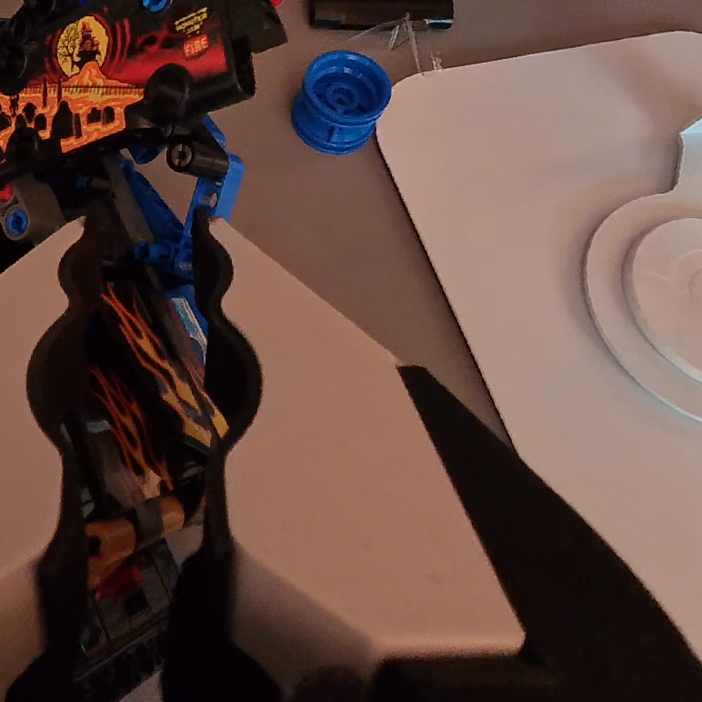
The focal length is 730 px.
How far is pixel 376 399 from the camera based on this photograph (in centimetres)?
9.4

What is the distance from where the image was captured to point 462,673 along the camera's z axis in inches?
2.70

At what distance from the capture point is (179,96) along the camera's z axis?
113mm

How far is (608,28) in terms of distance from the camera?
1.093 feet

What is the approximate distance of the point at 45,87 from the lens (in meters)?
0.122
